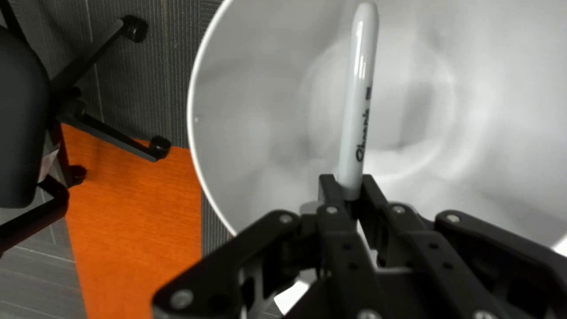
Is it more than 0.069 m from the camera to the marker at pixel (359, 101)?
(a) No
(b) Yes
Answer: b
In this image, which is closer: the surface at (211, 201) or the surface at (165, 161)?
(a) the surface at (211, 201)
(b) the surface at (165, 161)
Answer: a
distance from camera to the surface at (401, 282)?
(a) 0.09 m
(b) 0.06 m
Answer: a
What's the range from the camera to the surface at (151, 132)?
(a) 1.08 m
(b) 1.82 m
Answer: a
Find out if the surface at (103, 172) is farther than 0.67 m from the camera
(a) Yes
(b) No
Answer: a
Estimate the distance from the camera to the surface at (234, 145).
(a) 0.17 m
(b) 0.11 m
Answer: a
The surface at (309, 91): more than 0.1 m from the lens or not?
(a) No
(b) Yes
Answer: b
